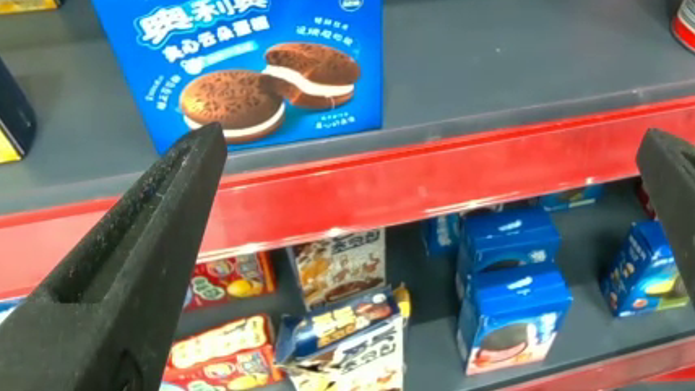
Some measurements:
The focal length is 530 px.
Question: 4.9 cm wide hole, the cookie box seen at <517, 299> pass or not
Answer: no

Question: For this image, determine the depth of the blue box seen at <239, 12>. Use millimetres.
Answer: That's 211 mm.

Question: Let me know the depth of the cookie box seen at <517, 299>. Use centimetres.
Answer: I'd estimate 52.2 cm.

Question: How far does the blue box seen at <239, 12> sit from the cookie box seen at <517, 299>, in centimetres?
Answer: About 40.9 cm apart.

